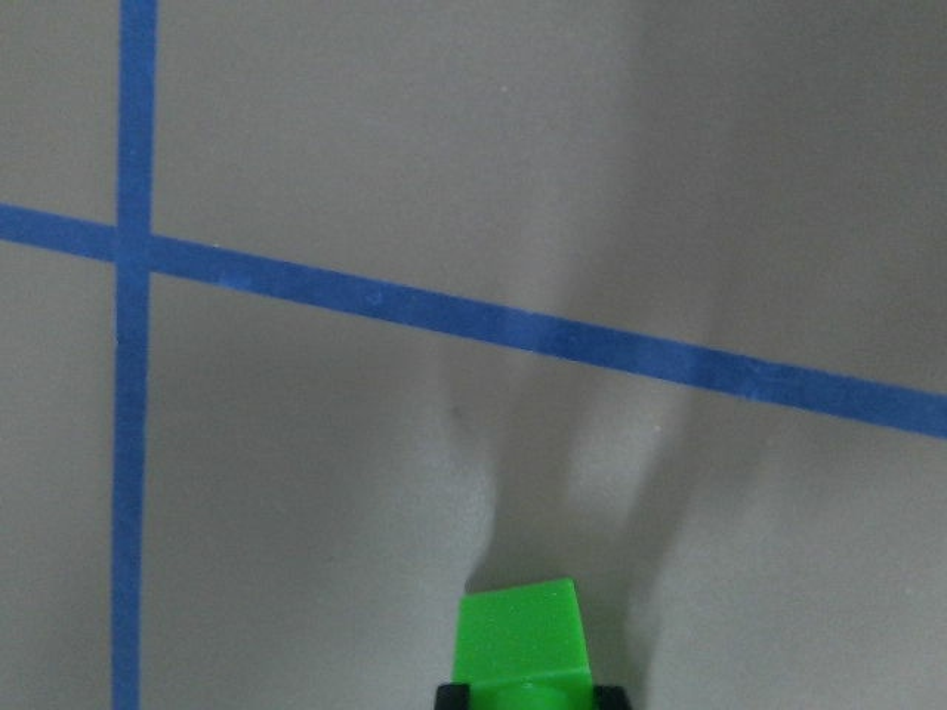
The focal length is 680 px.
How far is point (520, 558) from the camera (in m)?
0.186
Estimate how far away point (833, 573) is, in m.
0.172
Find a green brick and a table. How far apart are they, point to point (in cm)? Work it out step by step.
Green brick: at (518, 635), depth ≈ 16.2 cm
Table: at (444, 176), depth ≈ 16.3 cm
Gap across the image ≈ 11.0 cm
Depth gap = 16.3 - 16.2 = 0.1 cm
Straight-line distance = √(gap across the image² + depth gap²) = √(11.0² + 0.1²) = 11.0 cm
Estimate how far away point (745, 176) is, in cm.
15.2
